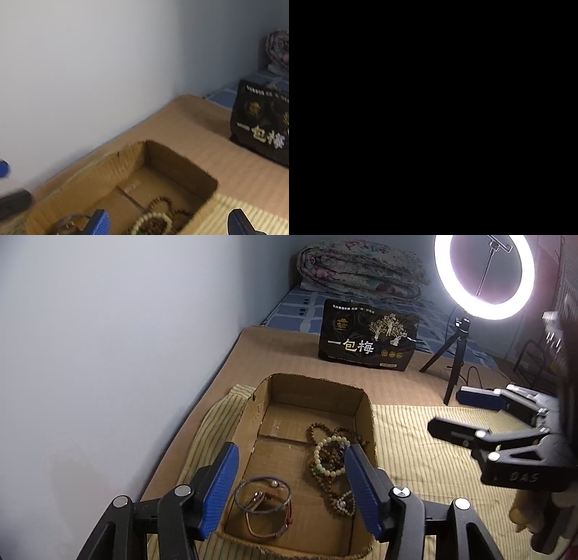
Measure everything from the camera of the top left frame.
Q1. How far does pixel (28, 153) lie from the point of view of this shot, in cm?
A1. It's about 37.3 centimeters away.

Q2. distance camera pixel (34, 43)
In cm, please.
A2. I'd say 32.4 centimeters.

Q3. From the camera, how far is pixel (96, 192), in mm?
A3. I'd say 324 millimeters.

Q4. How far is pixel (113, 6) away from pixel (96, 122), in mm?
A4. Around 265 millimeters, point to point.

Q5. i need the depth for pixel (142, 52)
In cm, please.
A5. 49.3 centimeters from the camera.

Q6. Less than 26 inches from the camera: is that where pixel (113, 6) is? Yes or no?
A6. yes

